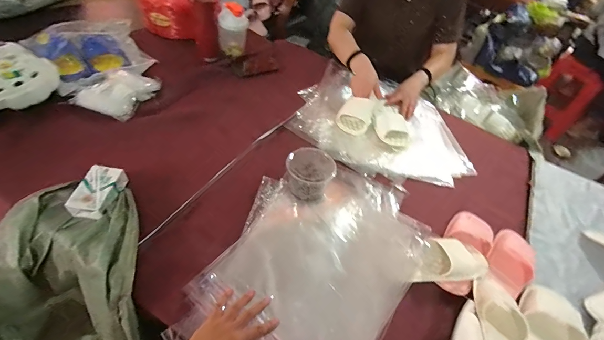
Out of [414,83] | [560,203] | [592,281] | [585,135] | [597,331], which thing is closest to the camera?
[597,331]

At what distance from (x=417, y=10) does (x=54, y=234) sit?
1.186 m

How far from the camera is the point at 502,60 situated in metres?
1.702

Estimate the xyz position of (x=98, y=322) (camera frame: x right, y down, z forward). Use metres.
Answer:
(-0.407, 0.305, 0.607)

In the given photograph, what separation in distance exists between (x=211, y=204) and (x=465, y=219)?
23.55 inches

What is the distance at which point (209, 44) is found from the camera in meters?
1.136

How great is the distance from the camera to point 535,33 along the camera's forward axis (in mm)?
1601

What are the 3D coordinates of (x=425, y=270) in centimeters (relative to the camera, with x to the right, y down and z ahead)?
(25.4, 20.6, 61.6)

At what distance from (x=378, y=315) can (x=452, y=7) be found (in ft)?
3.317

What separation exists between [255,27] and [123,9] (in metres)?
0.675

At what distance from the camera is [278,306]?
557 millimetres

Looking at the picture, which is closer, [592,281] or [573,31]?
[592,281]

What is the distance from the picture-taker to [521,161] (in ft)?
3.052

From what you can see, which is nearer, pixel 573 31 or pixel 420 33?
pixel 420 33

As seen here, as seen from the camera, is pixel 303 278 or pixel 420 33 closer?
pixel 303 278

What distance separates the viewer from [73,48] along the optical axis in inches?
32.96

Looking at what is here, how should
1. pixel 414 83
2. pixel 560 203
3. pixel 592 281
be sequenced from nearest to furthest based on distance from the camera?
pixel 592 281 < pixel 560 203 < pixel 414 83

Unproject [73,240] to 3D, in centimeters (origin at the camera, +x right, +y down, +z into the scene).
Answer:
(-43.3, 13.4, 57.7)

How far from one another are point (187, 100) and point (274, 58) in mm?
362

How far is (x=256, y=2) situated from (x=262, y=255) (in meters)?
1.544

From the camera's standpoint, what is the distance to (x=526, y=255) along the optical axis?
0.670 metres

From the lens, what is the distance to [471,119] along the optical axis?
1141 mm

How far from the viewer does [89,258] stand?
1.826 ft
